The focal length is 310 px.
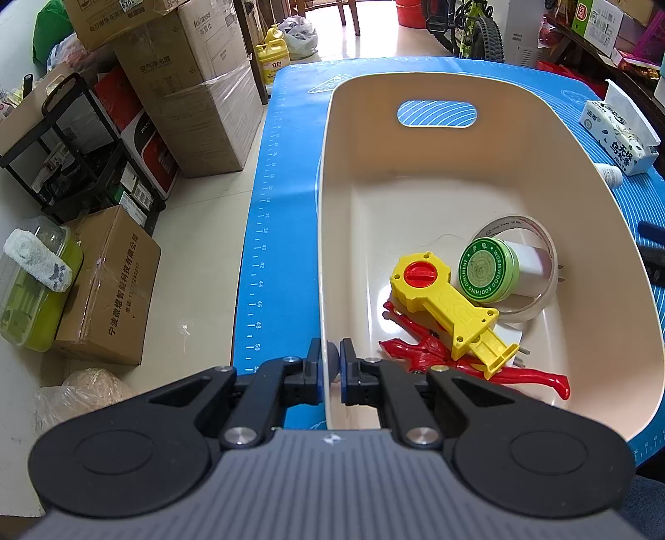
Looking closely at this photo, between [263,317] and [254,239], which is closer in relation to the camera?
[263,317]

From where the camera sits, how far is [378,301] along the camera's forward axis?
0.26 metres

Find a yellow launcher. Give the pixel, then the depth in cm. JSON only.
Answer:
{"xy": [449, 303], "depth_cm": 21.4}

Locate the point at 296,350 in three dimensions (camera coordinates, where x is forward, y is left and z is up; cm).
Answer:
(25.0, 3.1, -6.5)

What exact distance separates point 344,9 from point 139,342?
97.62 inches

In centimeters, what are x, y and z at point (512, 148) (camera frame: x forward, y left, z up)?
(27.1, -19.1, 13.2)

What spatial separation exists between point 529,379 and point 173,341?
2.700 ft

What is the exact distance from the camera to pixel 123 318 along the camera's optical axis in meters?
0.69

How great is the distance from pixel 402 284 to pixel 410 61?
475mm

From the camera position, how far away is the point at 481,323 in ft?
0.64

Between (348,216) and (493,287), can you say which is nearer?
(493,287)

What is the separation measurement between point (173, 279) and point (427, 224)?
31.73 inches

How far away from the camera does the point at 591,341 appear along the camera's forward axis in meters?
0.18

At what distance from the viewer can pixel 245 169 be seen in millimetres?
1045

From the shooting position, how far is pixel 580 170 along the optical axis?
181mm

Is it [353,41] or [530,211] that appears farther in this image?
[353,41]

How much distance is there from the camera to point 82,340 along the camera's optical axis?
536 millimetres

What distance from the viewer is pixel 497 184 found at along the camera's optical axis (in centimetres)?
30.5

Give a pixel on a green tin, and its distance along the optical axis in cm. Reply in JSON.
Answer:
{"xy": [488, 270], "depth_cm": 21.5}
